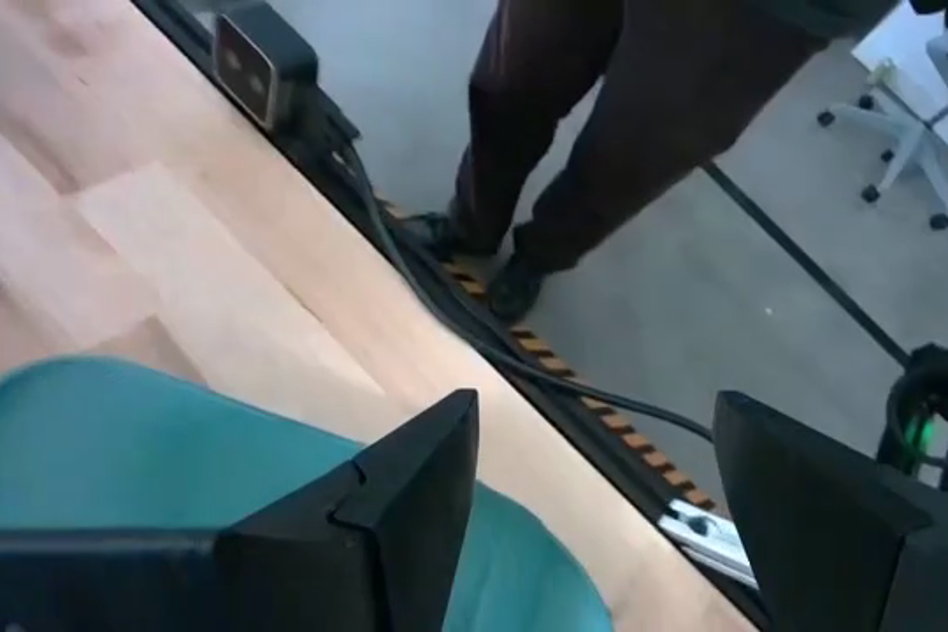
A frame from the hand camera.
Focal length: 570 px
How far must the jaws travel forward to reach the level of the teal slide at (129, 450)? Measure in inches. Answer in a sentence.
Along the gripper's pointing direction, the teal slide at (129, 450) lies ahead of the fingertips by 3.2 inches.
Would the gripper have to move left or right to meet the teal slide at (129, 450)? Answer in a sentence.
With respect to the fingers, the teal slide at (129, 450) is located on the left.
